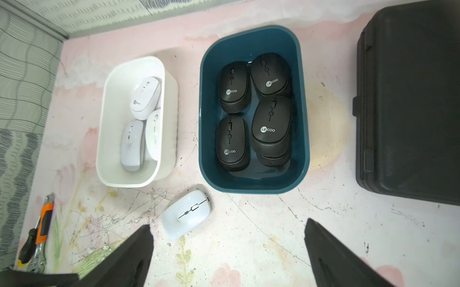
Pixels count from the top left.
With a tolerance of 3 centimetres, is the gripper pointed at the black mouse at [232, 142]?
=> Nope.
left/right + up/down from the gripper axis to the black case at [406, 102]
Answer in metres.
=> The alignment correction needed for the black case at [406, 102] in the gripper's own frame is 0.209 metres to the right and 0.041 metres up.
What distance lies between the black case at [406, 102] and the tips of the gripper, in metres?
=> 0.248 metres, roughly.
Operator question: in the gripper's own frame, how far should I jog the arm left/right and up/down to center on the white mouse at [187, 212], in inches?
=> Go 3.0 inches to the left and 6.2 inches down.
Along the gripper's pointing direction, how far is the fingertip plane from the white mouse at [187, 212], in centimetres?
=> I'd say 14.8 centimetres.
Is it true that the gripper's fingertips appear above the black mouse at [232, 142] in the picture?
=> Nope.
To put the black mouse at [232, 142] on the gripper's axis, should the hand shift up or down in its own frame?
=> You'd move down.
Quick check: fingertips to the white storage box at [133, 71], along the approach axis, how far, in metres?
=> Roughly 0.325 metres ahead of the tips.
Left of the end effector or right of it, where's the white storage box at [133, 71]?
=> Left, I think.
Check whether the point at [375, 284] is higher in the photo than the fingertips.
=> Nope.
